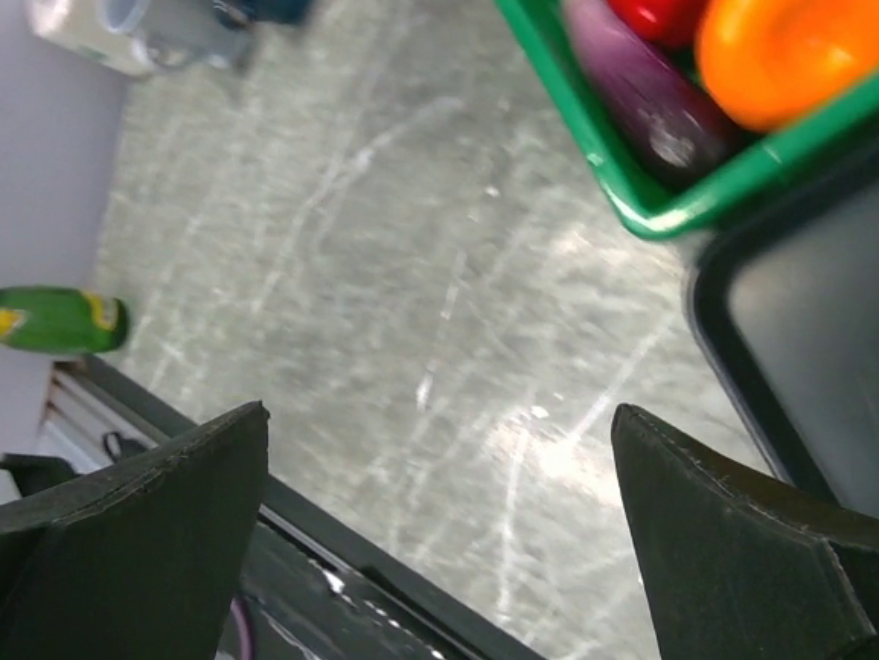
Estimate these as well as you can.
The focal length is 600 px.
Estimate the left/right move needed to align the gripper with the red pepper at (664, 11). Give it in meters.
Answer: That's 0.099 meters to the right.
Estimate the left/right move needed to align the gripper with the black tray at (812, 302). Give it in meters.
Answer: That's 0.169 meters to the right.
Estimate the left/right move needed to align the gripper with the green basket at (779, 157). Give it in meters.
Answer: That's 0.130 meters to the right.
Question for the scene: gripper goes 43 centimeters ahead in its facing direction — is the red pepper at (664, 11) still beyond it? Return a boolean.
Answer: false
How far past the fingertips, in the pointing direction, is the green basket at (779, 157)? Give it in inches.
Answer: About 5.0 inches, forward only.
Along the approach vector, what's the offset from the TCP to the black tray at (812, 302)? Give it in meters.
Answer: Around 0.114 meters to go.
